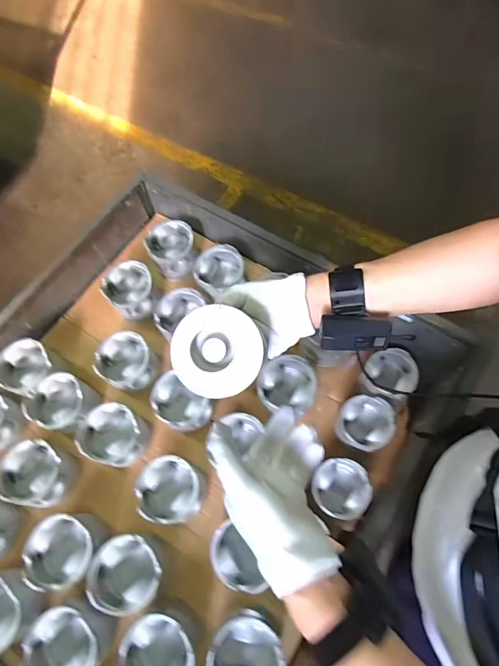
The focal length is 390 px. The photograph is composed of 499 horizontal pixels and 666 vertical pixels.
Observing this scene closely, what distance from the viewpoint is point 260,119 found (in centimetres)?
183.5

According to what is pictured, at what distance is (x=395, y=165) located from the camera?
169.0 cm

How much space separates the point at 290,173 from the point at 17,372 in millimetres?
1479

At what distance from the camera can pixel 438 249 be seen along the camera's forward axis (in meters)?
0.388

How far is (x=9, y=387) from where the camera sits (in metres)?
0.654

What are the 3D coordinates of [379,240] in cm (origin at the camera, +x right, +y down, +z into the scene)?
(49.1, -34.8, 147.6)

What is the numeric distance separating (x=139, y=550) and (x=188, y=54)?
1975 millimetres

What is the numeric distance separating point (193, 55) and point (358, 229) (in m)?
1.123

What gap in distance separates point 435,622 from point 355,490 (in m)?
0.296

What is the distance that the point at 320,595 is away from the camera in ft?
0.968

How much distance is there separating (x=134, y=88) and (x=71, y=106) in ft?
0.995

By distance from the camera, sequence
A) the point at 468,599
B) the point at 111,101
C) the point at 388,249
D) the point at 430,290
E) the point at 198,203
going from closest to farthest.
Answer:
the point at 468,599, the point at 430,290, the point at 198,203, the point at 388,249, the point at 111,101

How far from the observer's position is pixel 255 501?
327 millimetres

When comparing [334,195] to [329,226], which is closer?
[329,226]

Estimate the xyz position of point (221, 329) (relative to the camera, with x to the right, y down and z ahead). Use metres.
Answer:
(-0.029, -0.004, 0.396)

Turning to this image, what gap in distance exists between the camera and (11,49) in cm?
179.8

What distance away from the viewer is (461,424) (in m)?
0.478

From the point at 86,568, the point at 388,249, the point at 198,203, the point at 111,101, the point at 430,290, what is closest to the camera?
the point at 430,290

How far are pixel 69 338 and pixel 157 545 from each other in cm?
40.6

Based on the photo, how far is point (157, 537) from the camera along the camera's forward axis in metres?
0.610

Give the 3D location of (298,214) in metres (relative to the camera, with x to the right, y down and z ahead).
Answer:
(0.192, -0.470, 1.553)

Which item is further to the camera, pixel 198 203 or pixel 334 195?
pixel 334 195

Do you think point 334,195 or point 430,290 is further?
point 334,195
